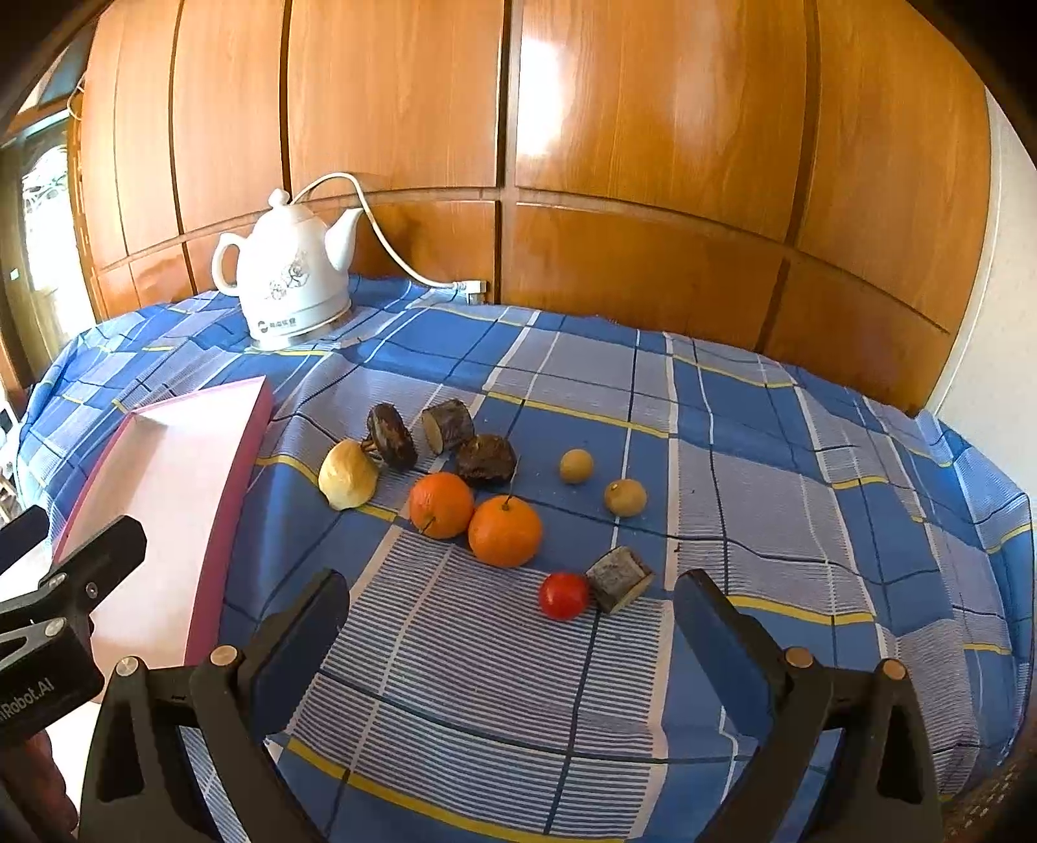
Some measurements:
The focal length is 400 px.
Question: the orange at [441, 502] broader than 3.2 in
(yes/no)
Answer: no

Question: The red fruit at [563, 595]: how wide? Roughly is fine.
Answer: approx. 1 in

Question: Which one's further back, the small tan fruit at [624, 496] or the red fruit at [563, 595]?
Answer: the small tan fruit

